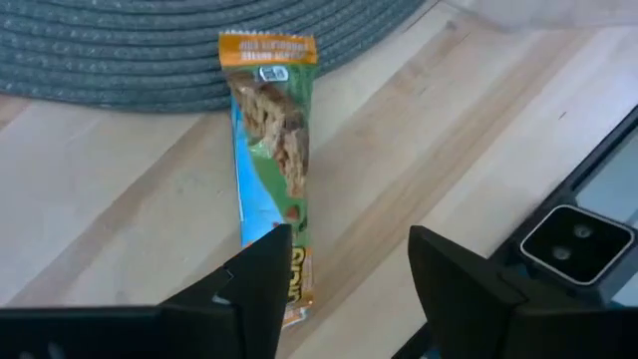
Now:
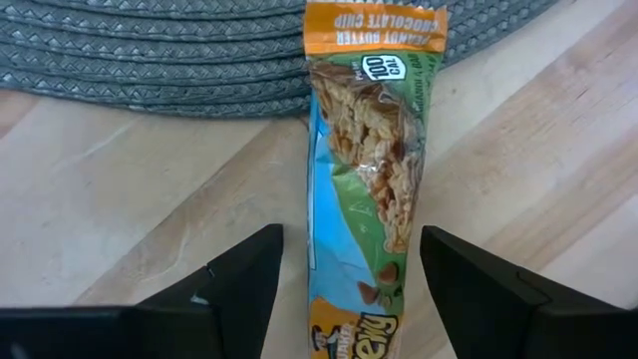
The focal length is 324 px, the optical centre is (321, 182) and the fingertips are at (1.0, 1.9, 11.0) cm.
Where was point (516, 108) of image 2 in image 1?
[379, 102]
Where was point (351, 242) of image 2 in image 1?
[265, 193]
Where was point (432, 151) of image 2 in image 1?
[323, 132]
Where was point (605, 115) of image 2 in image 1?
[442, 105]
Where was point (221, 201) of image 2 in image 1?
[171, 175]
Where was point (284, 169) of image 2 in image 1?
[216, 148]
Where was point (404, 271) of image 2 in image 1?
[305, 212]
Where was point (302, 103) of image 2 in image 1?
[225, 100]
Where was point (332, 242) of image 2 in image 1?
[253, 197]
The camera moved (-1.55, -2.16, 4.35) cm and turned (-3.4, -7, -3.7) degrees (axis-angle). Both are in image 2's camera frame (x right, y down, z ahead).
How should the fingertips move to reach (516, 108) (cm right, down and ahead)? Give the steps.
In image 1: (379, 102)
Lens distortion: small
Without the rotation = (379, 102) rotated by (3.4, 7, 3.7) degrees = (428, 84)
Parallax in x = 428 - 516 = -88 px
Pixels from centre = 428 - 321 = 107 px
Depth = (focal length · move right - pixels from centre · move ahead) / parallax = (324 · (-1.55) - 107 · 4.35) / (-88) = (-502.2 - 465.45) / (-88) = -967.65 / (-88) = 11.0 cm
Right of the camera = (x - centre x) · depth / focal length = (516 - 321) · 11.0 / 324 = 6.6 cm
Down from the camera = (y - centre y) · depth / focal length = (108 - 182) · 11.0 / 324 = -2.5 cm
Offset = (right, down, depth) - fingertips = (6.6, -2.5, 11.0) - (1.0, 1.9, 11.0) = (5.6, -4.4, 0.0) cm
Would closing now pinch that exact spot? no
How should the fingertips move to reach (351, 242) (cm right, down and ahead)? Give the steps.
In image 1: (265, 193)
Lens distortion: small
Without the rotation = (265, 193) rotated by (3.4, 7, 3.7) degrees = (305, 171)
Parallax in y = 171 - 242 = -71 px
Pixels from centre = 171 - 182 = -11 px
Depth = (focal length · move down - pixels from centre · move ahead) / parallax = (324 · (-2.16) - (-11) · 4.35) / (-71) = (-699.84 - (-47.85)) / (-71) = -651.99 / (-71) = 9.2 cm
Right of the camera = (x - centre x) · depth / focal length = (351 - 321) · 9.2 / 324 = 0.9 cm
Down from the camera = (y - centre y) · depth / focal length = (242 - 182) · 9.2 / 324 = 1.7 cm
Offset = (right, down, depth) - fingertips = (0.9, 1.7, 9.2) - (1.0, 1.9, 11.0) = (-0.1, -0.2, -1.8) cm
Would closing now pinch that exact spot? yes
